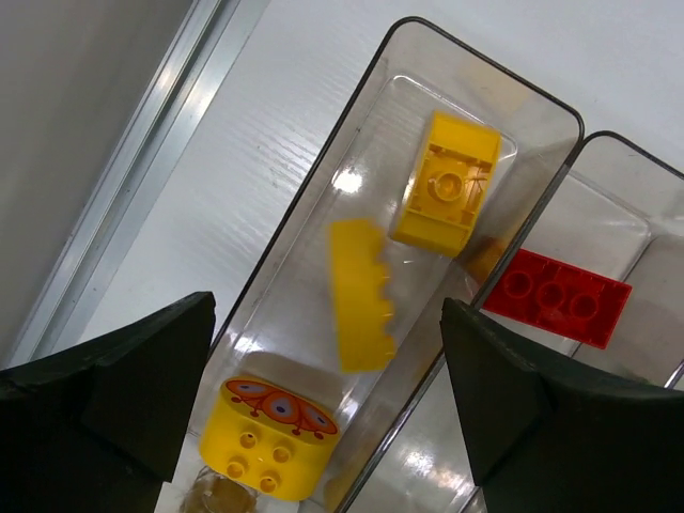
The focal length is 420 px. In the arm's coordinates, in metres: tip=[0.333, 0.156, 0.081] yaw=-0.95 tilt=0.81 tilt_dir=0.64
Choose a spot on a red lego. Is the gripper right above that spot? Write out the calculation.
Red lego: at (549, 294)
Spot straight below the gripper: (332, 289)
Error right in the image: about 0.100 m
Error up in the image: about -0.001 m
Image right, in the arm's axes = (cos(yaw), sin(yaw)) = (cos(-0.95), sin(-0.95)) = (0.582, -0.813)
Image up, in the arm's axes = (-sin(yaw), cos(yaw)) = (0.813, 0.582)
Move = error right * image right + error up * image up = 0.100 * (0.582, -0.813) + (-0.001) * (0.813, 0.582) = (0.057, -0.082) m
Target = tip + move = (0.333, 0.156) + (0.057, -0.082) = (0.390, 0.074) m
Length of the move = sqrt(0.057^2 + (-0.082)^2) = 0.100 m
Lined up (within 0.02 m)? 0.100 >= 0.02, so no
